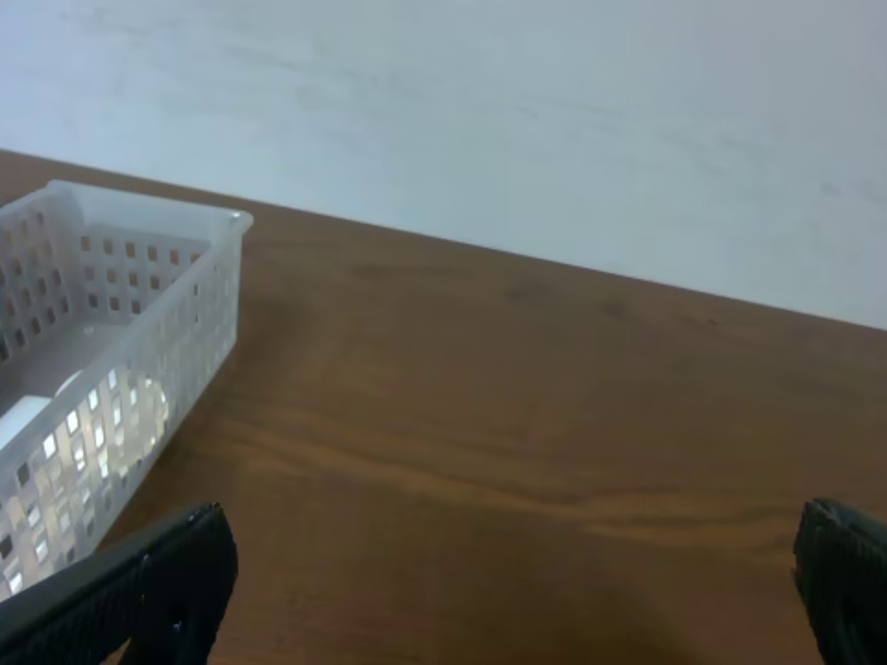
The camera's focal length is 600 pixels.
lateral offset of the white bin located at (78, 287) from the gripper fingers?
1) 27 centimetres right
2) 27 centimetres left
2) 27 centimetres left
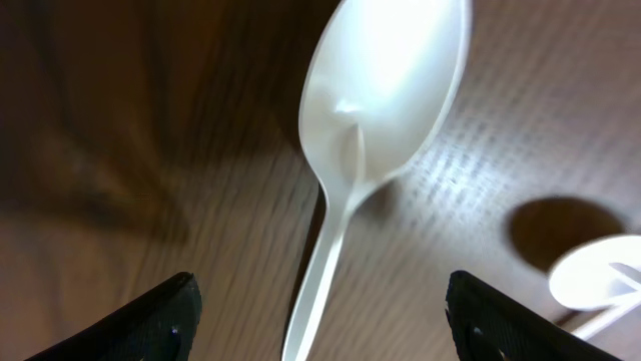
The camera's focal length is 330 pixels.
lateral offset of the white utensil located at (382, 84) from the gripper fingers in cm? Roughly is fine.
2 centimetres right
